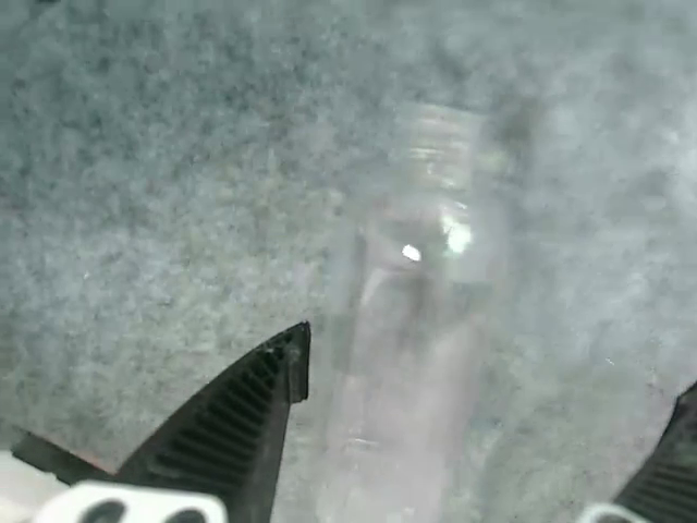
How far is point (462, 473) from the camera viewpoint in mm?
176

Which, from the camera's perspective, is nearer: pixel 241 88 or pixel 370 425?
pixel 241 88

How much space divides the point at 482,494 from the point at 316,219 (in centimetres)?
12.0

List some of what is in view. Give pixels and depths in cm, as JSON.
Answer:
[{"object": "uncapped bottle", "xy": [414, 328], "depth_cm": 15.1}]

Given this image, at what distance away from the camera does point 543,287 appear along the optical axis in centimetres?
14.8

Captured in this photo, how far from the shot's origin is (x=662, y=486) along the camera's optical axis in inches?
3.03

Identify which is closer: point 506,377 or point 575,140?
point 575,140

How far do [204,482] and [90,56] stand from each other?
101mm

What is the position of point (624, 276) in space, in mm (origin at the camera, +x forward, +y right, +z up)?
(149, 80, -4)

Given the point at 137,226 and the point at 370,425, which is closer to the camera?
the point at 137,226

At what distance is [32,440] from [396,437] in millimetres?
119

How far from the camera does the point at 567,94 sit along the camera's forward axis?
0.128 meters

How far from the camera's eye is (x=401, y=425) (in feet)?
0.542

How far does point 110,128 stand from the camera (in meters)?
0.125

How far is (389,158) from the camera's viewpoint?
0.431 ft

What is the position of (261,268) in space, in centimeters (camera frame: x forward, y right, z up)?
(14.1, -2.8, -0.2)

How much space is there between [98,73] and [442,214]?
0.094 m

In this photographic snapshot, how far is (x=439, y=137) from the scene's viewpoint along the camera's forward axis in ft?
0.427
